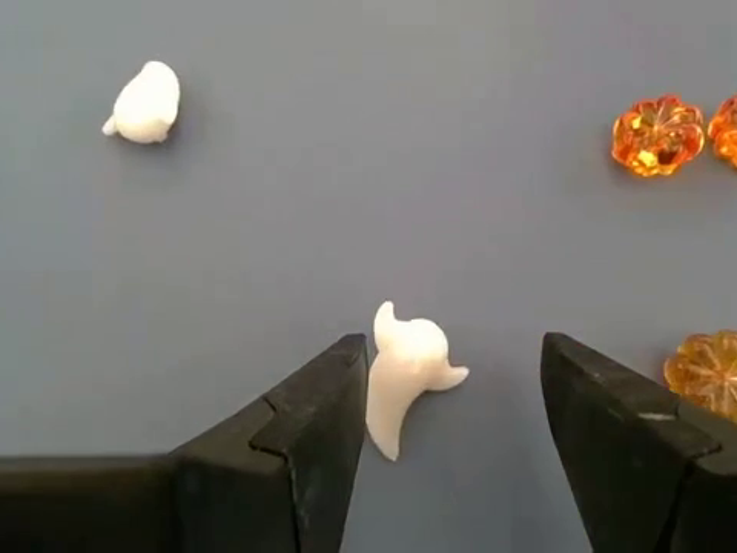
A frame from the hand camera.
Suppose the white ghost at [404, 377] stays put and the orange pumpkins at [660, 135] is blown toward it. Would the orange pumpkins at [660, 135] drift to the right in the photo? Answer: no
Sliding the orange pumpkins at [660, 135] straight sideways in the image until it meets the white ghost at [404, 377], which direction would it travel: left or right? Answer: left
